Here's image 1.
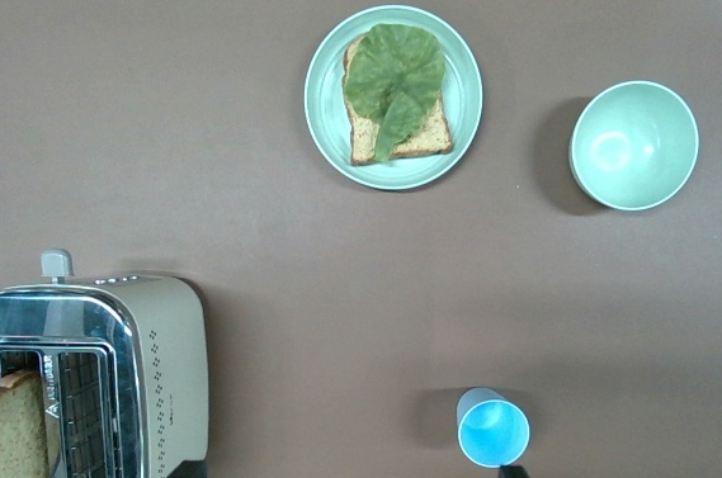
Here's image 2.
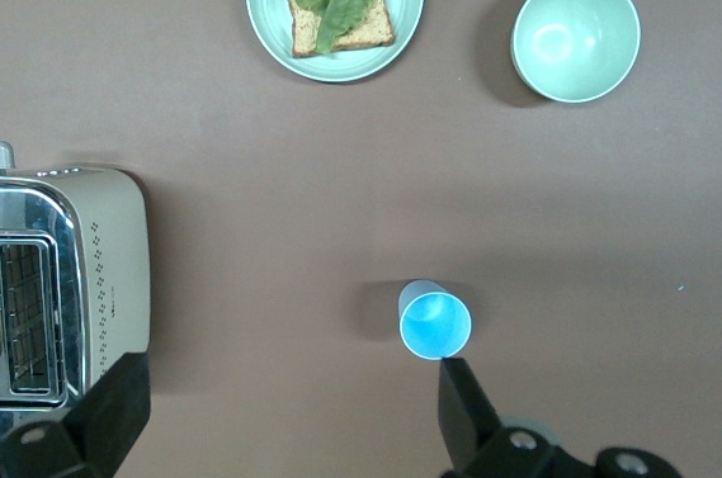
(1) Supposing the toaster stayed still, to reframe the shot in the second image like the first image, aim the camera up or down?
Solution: up
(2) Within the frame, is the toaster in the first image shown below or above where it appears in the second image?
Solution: below
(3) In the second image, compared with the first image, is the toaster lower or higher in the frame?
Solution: higher
